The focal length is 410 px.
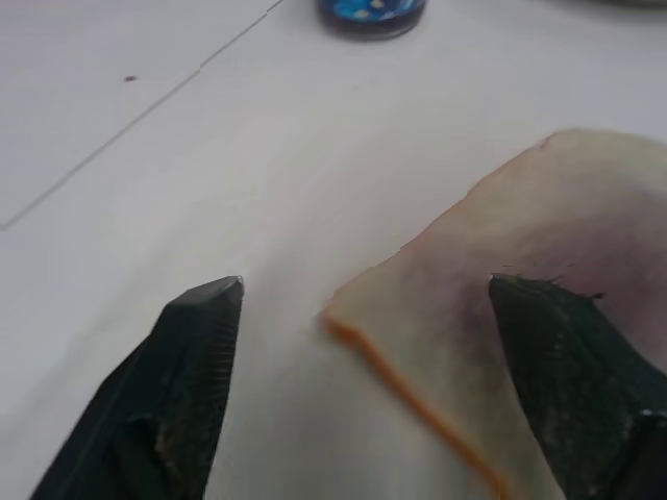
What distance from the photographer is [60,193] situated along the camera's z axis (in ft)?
0.525

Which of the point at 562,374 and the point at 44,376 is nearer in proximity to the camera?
the point at 562,374

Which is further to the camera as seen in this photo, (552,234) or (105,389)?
(552,234)

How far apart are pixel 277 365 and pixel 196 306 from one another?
4.4cm

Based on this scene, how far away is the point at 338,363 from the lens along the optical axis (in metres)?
0.115

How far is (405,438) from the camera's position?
103mm

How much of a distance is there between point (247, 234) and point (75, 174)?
8.1 cm

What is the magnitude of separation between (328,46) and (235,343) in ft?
0.537

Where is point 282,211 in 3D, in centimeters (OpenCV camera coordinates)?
(-1.8, -1.5, 14.9)

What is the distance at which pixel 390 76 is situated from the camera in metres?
0.188

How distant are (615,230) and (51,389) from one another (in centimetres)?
17.2

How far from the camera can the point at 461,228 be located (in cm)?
12.4

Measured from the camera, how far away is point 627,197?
0.424ft

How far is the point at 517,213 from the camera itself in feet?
0.420

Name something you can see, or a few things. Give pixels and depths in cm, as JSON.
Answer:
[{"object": "bread slice", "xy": [489, 323], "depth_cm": 10.5}]

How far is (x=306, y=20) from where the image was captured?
0.215 metres

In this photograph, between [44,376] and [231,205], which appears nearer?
[44,376]

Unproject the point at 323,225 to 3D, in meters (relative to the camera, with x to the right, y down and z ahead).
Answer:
(-0.003, -0.010, 0.144)
